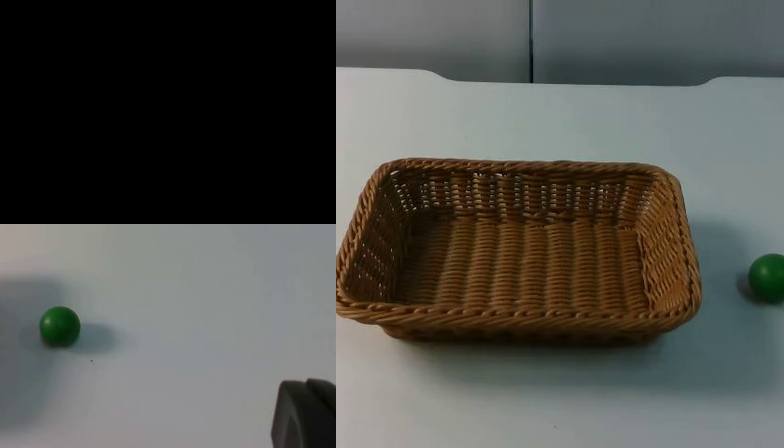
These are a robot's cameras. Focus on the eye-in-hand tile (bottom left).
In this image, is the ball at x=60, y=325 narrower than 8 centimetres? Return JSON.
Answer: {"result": true}
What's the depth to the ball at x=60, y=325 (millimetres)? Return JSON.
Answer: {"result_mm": 443}
